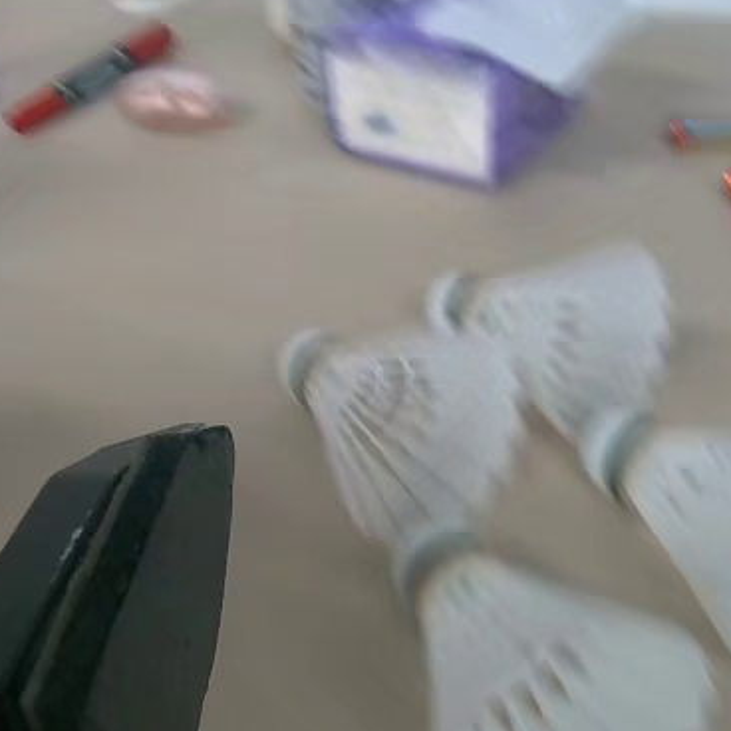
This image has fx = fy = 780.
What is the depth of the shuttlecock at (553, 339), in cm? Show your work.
Actual span ≈ 5.3 cm
Edges: (542, 271), (570, 439)
Span in the image = sqrt((570 - 542)^2 + (439 - 271)^2) = 170 px
Distance from the camera = focal length * actual span / span in the image = 780 * 5.3 / 170 = 24.3 cm
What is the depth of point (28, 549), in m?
0.07
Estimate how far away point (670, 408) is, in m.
0.25
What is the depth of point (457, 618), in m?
0.20
